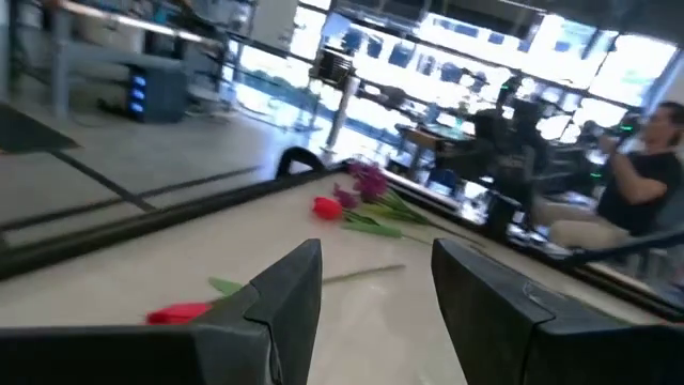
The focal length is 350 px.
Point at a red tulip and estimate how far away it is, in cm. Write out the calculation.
Pixel: (326, 206)
Opposite edges: (313, 208), (342, 208)
Apparent size = 342 - 313 = 29 px
Physical size ~ 4.6 cm
Distance = focal length * physical size / apparent size = 350 * 4.6 / 29 = 55.5 cm
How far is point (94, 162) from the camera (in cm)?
234.3
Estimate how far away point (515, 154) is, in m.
0.580
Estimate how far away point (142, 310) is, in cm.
29.1
